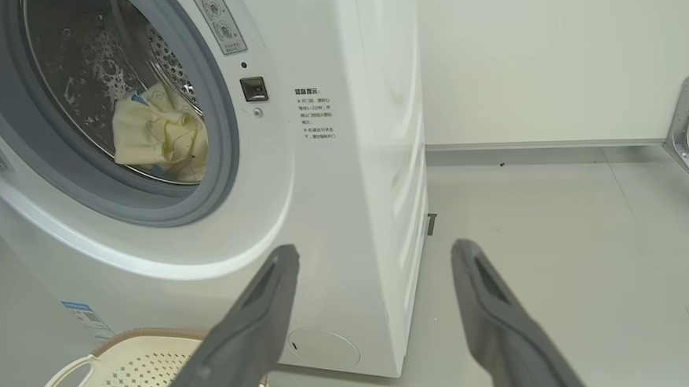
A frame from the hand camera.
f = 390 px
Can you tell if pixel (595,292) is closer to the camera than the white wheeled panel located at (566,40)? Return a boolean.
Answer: true
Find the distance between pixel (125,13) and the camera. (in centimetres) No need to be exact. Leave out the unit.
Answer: 70
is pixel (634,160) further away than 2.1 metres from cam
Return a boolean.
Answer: false
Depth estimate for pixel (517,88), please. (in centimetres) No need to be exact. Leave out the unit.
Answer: 91
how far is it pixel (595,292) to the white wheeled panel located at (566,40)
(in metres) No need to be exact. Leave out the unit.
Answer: 0.55
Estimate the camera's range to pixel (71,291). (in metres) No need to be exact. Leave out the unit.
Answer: 0.66
